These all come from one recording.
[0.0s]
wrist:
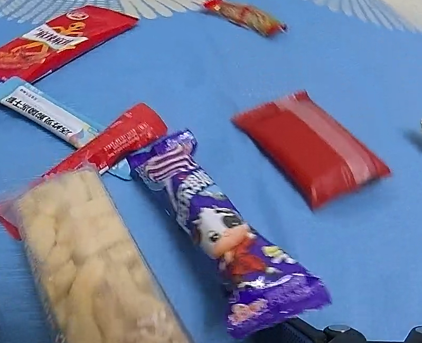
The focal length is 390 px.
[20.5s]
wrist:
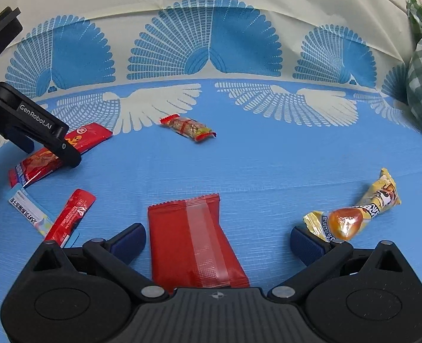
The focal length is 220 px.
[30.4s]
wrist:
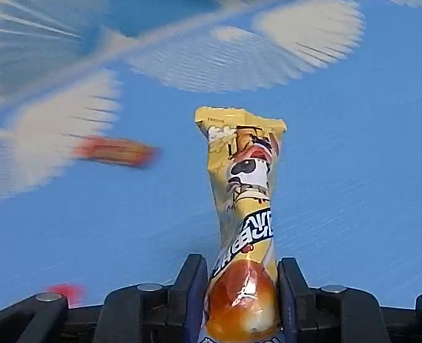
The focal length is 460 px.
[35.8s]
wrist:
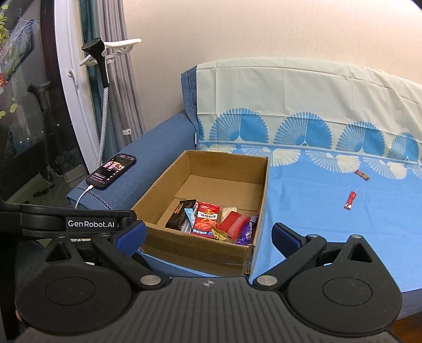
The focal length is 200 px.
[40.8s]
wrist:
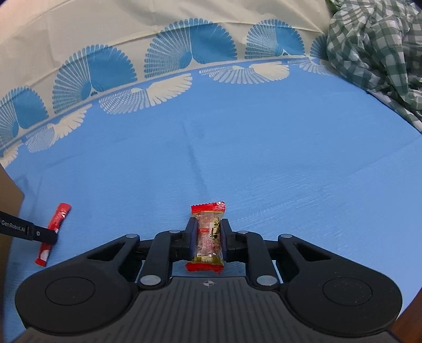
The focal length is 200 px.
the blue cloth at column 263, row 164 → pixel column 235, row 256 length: 174 millimetres.
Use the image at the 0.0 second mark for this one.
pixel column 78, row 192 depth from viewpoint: 156 millimetres.
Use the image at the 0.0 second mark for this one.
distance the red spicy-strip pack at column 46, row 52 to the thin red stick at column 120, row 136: 106 millimetres.
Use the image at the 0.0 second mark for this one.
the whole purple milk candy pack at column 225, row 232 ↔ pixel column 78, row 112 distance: 126 millimetres.
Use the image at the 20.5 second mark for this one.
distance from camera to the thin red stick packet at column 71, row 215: 151 millimetres.
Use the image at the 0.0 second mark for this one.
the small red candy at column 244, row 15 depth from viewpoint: 324 millimetres.
